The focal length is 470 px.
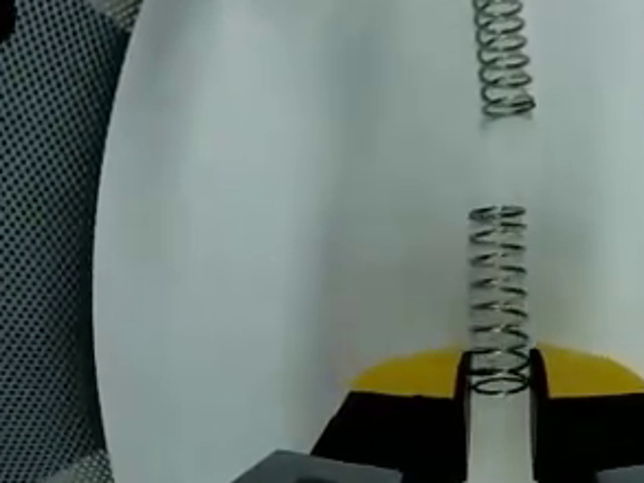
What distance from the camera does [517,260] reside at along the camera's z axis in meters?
0.126

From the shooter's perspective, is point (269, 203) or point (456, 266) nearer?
point (456, 266)

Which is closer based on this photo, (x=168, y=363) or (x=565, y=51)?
(x=565, y=51)

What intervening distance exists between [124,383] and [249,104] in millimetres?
121

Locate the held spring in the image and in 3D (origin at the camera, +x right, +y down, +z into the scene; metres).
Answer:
(500, 277), at (0.051, 0.011, 0.128)

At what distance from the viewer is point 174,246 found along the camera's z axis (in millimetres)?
165

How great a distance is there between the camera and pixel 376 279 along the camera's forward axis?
0.140 meters

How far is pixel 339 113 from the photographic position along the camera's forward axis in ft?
0.478

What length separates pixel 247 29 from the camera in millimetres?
160

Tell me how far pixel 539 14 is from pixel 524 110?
0.116 feet

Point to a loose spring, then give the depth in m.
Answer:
(506, 36), 0.127 m

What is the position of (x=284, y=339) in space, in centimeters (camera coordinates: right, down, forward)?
(-1.3, 3.1, 15.0)

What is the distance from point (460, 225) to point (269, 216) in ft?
0.201

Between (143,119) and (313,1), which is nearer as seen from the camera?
(313,1)

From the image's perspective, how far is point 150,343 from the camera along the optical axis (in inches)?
6.64

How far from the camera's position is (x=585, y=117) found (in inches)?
4.72

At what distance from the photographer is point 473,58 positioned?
132mm

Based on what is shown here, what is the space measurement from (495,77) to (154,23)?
0.469 feet

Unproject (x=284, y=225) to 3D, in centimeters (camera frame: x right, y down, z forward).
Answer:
(-1.2, -0.5, 15.1)
